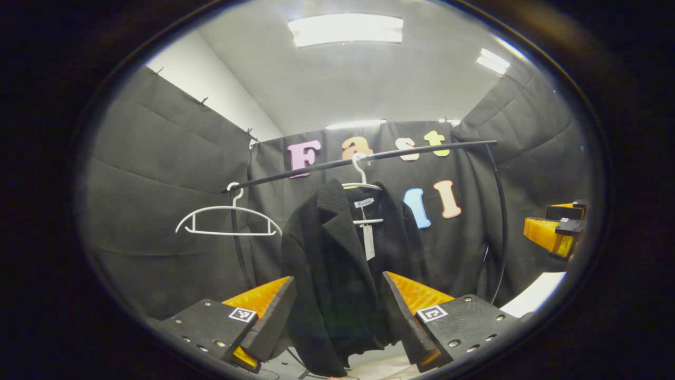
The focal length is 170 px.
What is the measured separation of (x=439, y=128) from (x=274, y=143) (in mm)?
1426

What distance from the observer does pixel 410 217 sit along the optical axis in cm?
45.7

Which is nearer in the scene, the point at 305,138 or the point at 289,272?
the point at 289,272

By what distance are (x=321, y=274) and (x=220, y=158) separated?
1186 mm

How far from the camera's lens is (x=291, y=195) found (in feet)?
3.89

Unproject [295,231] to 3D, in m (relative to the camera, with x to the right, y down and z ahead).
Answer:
(-0.075, 0.082, 0.289)

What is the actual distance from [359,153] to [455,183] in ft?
2.90

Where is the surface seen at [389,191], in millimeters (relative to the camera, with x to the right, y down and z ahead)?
(143, -2, 442)

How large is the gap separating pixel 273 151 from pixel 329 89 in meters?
1.51

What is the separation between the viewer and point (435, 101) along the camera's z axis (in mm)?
1855

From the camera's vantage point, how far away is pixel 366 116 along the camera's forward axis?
2550 mm

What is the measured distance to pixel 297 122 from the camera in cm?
275.6

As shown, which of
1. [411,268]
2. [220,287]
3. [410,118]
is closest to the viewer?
[411,268]

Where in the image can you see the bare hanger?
(227,220)

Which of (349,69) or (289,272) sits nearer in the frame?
(289,272)

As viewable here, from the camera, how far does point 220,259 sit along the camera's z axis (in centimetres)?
77.3

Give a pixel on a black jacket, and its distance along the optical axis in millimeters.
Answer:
[337, 264], 294 millimeters

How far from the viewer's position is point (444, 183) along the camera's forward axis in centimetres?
97.7

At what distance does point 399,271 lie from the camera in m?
0.36
